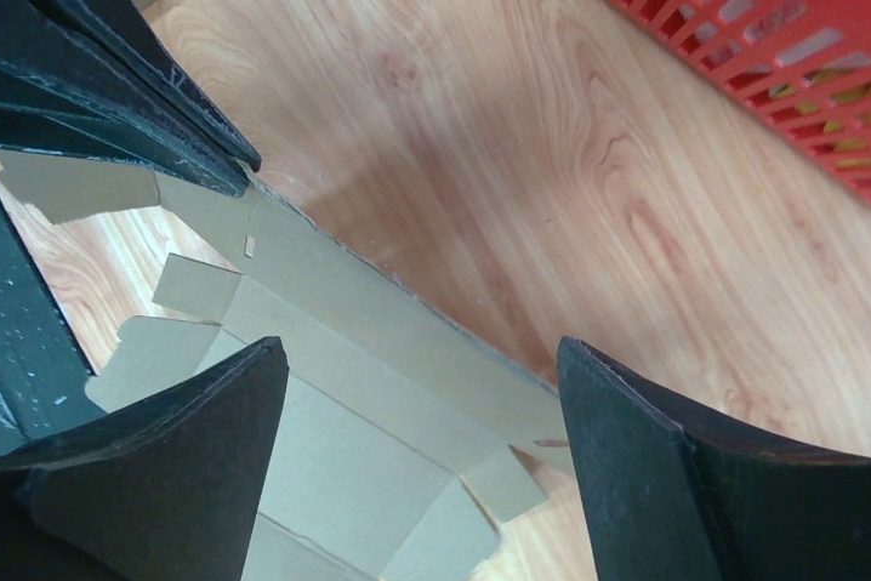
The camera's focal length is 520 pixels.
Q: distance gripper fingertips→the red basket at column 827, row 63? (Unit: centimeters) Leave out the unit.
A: 21.9
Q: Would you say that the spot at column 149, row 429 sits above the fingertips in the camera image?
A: no
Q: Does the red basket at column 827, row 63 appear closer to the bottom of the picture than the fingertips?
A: no
